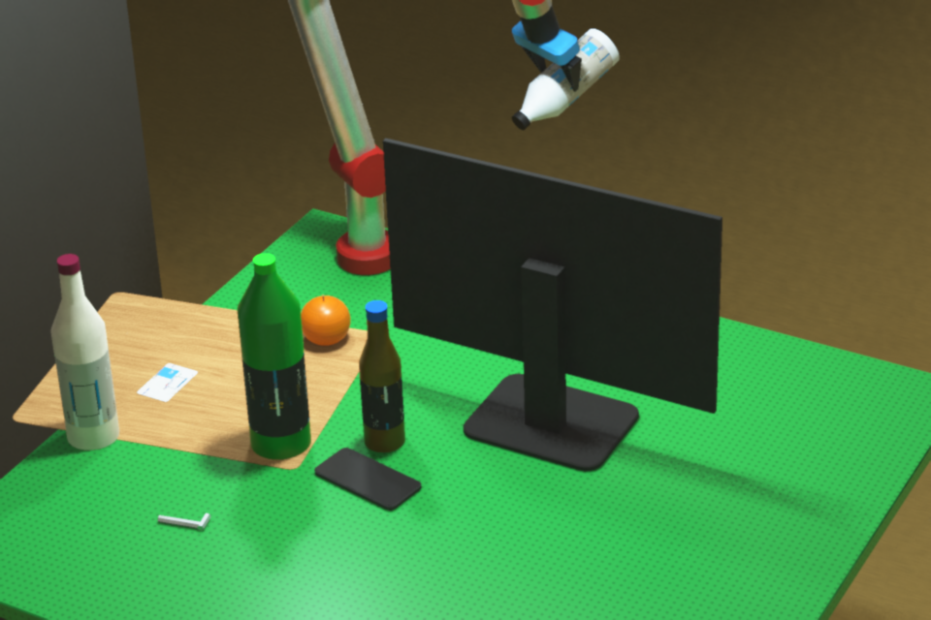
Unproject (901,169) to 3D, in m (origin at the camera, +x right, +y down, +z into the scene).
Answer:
(0.972, -0.315, 5.333)

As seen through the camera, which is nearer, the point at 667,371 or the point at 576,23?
the point at 667,371

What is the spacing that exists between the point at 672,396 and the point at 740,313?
1.566m

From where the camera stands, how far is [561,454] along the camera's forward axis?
3.392 metres

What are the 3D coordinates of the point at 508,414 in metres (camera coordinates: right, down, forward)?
(0.063, 0.152, 3.478)

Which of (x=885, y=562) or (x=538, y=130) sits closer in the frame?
(x=885, y=562)

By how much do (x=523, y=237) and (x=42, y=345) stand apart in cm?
107.5

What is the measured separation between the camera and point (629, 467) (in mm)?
3378

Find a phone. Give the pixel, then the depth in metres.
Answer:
(368, 479), 3.362 metres

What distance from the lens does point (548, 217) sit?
327.4 cm

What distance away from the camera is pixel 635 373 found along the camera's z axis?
10.963 feet

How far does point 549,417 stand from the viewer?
11.235 ft

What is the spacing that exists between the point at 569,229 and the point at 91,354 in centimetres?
69.8

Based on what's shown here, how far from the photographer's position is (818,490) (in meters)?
3.320

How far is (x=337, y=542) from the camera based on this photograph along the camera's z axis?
128.33 inches

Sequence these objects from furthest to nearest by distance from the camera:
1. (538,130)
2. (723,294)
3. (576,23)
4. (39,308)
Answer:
(576,23)
(538,130)
(723,294)
(39,308)

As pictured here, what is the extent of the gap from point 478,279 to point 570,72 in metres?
0.552

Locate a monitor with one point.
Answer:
[555,295]

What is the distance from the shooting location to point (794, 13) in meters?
5.996
